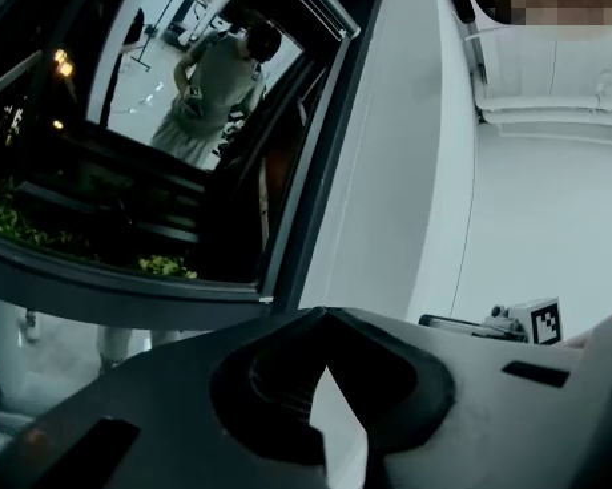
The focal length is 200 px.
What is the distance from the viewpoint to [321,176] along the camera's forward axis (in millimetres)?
432

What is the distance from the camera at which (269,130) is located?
1.818 feet

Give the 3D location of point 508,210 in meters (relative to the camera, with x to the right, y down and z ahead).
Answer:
(1.608, -0.207, 1.142)

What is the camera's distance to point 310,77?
47.8 centimetres

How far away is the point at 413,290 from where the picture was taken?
0.29m

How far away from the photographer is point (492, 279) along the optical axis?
118.6cm

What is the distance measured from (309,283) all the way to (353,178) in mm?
248

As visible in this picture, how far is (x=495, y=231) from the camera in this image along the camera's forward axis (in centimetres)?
120.7

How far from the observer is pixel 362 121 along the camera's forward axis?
405 millimetres

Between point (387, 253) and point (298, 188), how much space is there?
0.765ft

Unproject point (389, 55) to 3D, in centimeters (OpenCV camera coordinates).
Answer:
(21.6, -50.1, 36.6)

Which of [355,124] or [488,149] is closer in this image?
[355,124]

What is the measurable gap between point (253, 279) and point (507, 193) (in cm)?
193.7

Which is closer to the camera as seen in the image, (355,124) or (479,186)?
(355,124)

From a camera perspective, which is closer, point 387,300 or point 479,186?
point 387,300

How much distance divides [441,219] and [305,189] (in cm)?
29.2

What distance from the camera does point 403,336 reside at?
7.5 centimetres
